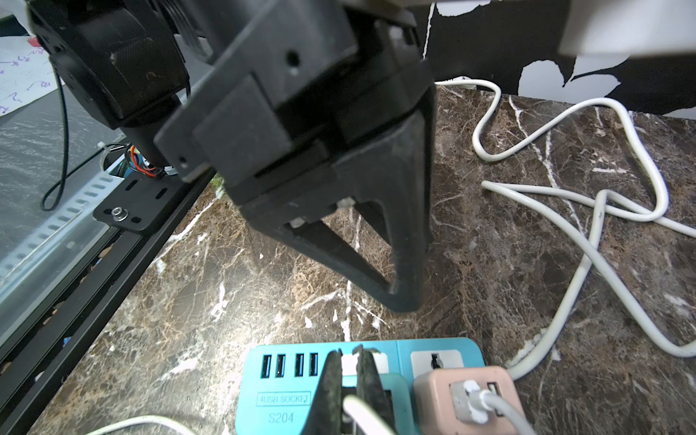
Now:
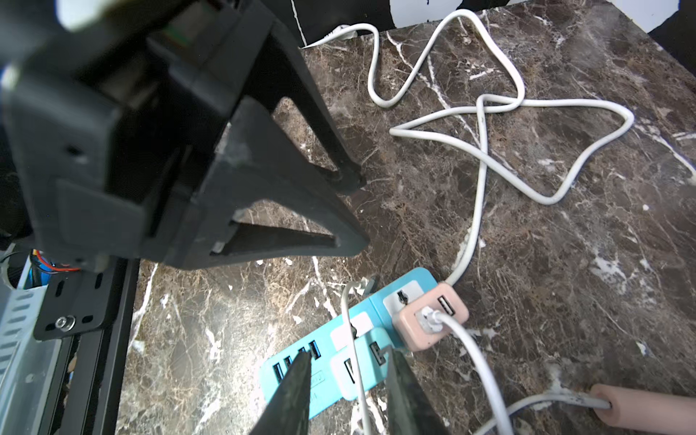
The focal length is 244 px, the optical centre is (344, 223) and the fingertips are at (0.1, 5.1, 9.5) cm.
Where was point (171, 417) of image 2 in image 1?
[149, 349]
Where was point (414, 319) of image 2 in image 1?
[447, 391]
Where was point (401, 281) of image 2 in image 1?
[440, 343]
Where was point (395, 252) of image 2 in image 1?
[442, 310]
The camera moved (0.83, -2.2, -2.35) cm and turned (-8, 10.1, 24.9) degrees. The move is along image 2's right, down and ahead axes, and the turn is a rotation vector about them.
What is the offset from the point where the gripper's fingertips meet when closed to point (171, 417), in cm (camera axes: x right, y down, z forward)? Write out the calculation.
In image 1: (149, 349)
Lens distortion: small, but non-square pixels can throw off triangulation
Depth by eye ≈ 20.6 cm
Right of the camera ≈ -14.7 cm
Down from the camera ≈ 15.3 cm
From the fingertips = (right, down, depth) - fingertips = (-14.7, 15.3, 20.6) - (0.1, 5.1, 9.5) = (-14.8, 10.2, 11.1) cm
Is that point where the fingertips would close? no
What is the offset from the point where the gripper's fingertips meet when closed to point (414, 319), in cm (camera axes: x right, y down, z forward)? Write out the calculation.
In image 1: (447, 391)
Lens distortion: small
Corrected for the turn = (447, 391) rotated by (8, -10.1, -24.9) degrees = (441, 295)
Disparity in x = 441 - 414 = 27 px
Pixels from centre = 441 - 344 = 97 px
Depth = (focal length × move right - pixels from centre × move ahead) / disparity = (244 × 0.83 - 97 × (-2.35)) / 27 = (202.52 - (-227.95)) / 27 = 430.47 / 27 = 15.9 cm
Right of the camera ≈ 4.6 cm
Down from the camera ≈ 5.9 cm
From the fingertips = (right, down, depth) - fingertips = (4.6, 5.9, 15.9) - (0.1, 5.1, 9.5) = (4.5, 0.8, 6.4) cm
Is that point where the fingertips would close? no
